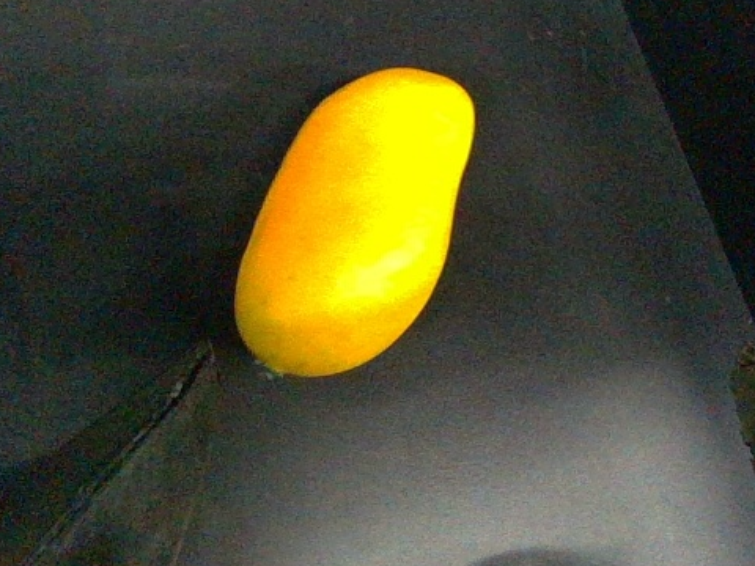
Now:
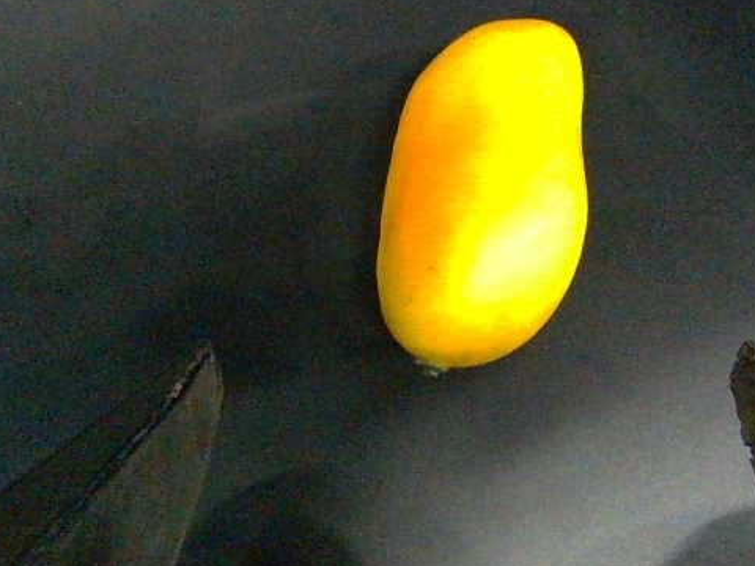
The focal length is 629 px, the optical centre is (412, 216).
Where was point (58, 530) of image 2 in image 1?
on the gripper
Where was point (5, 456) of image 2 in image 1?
out of view
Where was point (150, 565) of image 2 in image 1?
on the gripper
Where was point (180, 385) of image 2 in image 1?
on the gripper
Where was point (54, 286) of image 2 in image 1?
out of view
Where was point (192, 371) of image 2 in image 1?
on the gripper
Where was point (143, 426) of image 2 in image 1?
on the gripper
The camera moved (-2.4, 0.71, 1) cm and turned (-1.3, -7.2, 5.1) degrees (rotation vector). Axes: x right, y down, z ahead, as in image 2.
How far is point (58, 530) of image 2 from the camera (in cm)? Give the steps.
Match in image 1: it moves with the camera, so can't triangulate
Depth by eye ≈ 6.2 cm
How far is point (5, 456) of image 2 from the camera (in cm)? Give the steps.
Match in image 1: out of view, so can't triangulate
Depth by eye ≈ 19.1 cm
